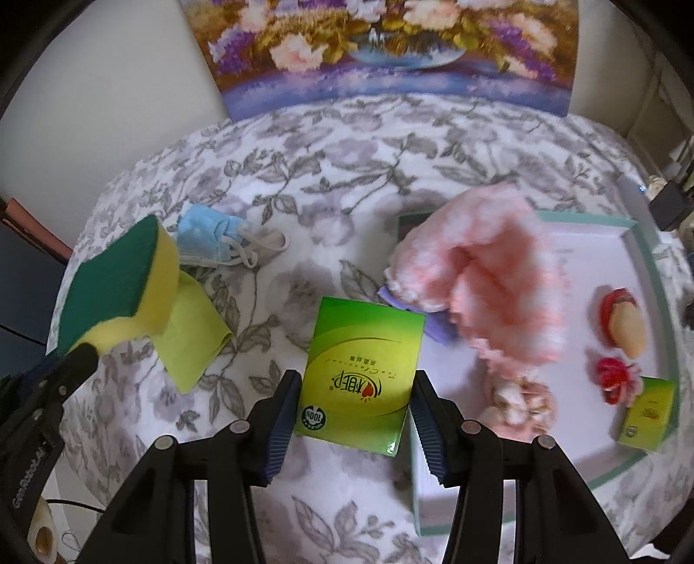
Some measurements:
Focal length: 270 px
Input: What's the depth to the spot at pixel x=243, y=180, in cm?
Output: 28.7 cm
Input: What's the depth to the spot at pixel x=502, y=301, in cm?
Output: 12.5 cm
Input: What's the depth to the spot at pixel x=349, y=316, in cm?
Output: 11.2 cm
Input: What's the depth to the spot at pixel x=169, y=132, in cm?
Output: 39.7 cm
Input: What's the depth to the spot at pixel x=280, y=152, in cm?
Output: 29.4 cm
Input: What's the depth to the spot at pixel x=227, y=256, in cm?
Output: 23.8 cm
